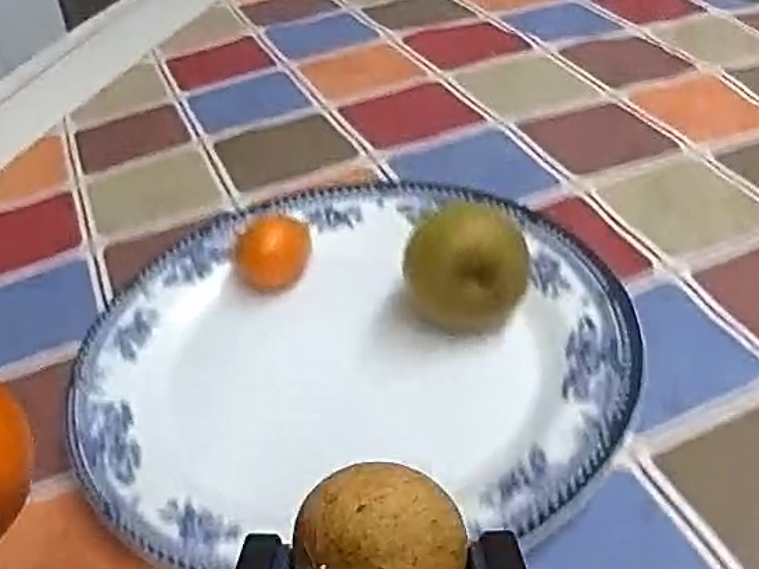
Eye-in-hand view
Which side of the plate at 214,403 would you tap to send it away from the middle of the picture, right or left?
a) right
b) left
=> a) right
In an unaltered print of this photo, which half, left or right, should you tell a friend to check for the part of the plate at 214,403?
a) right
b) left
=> b) left
